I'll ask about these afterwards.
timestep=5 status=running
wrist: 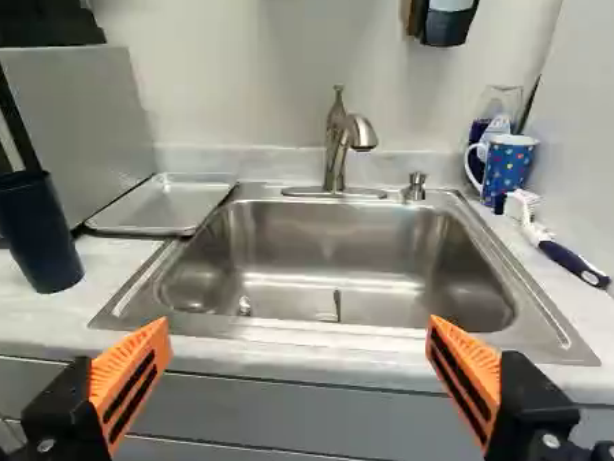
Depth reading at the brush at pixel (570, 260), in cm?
48.6 centimeters
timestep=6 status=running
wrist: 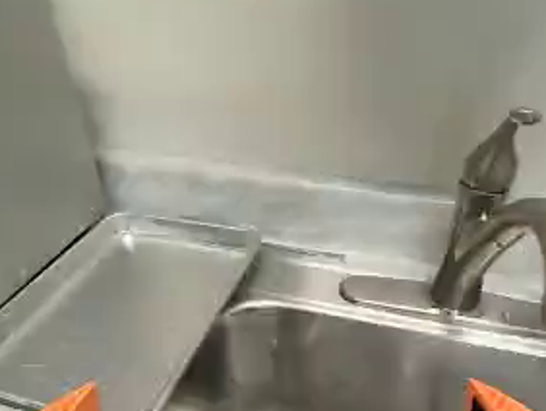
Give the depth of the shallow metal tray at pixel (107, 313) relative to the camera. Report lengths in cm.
50.3 centimeters
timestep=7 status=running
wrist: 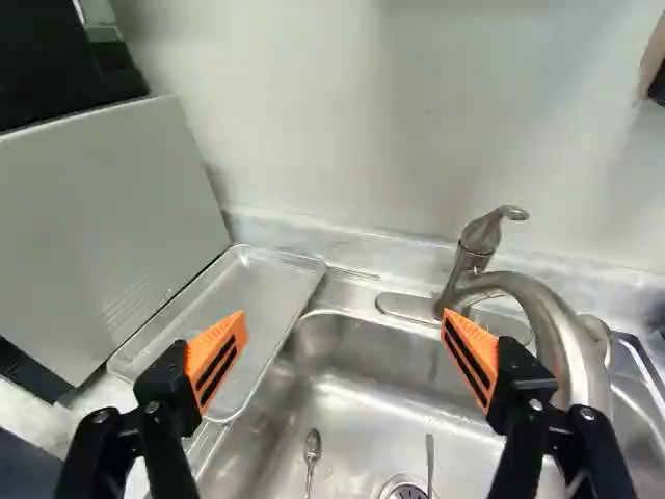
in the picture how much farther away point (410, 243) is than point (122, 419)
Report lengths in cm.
35.5 centimeters
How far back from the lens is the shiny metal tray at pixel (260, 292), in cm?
47.3 centimeters
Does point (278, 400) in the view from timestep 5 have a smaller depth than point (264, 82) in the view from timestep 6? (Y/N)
Y
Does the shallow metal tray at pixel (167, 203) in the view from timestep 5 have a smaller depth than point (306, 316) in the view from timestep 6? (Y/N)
N
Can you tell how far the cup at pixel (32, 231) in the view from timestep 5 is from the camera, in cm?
39.4 centimeters
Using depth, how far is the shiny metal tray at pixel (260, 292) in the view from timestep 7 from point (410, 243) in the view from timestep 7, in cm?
30.1 centimeters
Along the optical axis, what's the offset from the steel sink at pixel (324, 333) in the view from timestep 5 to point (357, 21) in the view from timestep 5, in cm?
31.6 centimeters
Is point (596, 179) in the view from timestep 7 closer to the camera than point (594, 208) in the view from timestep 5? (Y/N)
Y
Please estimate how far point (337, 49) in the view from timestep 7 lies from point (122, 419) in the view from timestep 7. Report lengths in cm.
42.4 centimeters
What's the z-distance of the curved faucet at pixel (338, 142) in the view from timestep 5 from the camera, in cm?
66.0 centimeters
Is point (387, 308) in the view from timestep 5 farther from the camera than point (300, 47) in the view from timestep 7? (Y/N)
Y
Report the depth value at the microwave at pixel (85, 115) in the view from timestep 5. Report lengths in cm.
55.9 centimeters
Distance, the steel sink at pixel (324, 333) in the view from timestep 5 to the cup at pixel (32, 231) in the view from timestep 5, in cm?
39.0 centimeters
